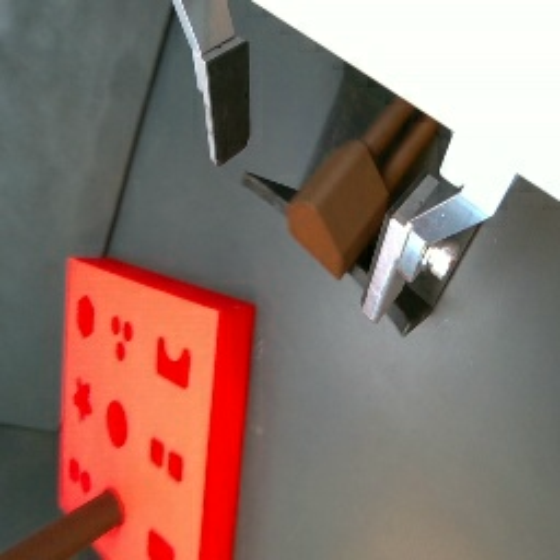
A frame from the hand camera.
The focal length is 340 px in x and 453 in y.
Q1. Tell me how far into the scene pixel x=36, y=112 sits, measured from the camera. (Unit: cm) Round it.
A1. ~36 centimetres.

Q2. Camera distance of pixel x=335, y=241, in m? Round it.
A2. ~0.17 metres.

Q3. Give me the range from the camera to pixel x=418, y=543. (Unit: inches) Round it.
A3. ~9 inches.

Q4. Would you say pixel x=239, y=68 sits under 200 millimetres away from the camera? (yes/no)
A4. Yes.

